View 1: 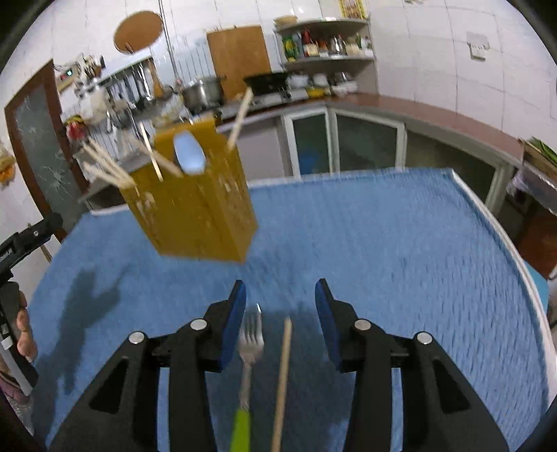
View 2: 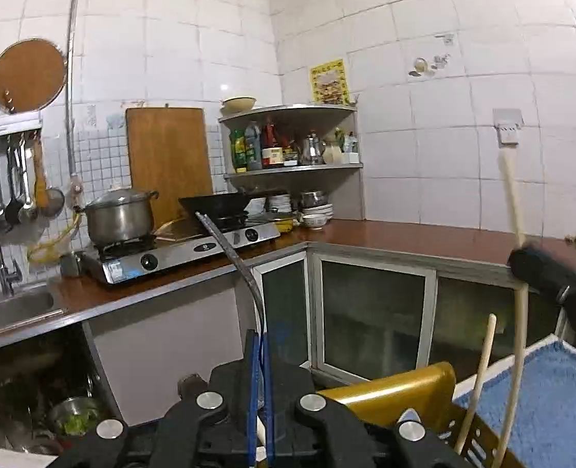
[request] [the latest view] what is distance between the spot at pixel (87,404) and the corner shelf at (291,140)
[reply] Just about 1605 mm.
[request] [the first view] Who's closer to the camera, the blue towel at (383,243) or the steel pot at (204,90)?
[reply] That would be the blue towel.
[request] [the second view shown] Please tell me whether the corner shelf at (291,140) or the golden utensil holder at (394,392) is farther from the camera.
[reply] The corner shelf, it's more distant.
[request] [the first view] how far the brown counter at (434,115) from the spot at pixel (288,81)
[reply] I get 933 mm.
